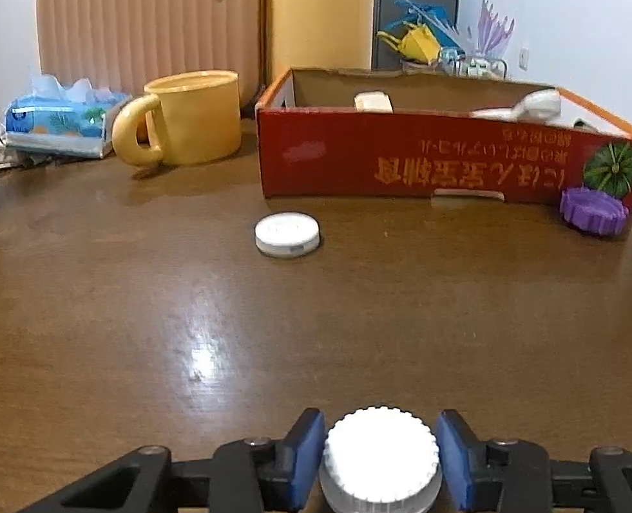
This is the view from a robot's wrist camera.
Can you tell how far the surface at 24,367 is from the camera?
Roughly 0.211 meters.

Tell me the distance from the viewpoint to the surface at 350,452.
It's 0.128 meters away.

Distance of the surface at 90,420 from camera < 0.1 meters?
No

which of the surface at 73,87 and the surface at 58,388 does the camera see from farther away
The surface at 73,87 is farther.

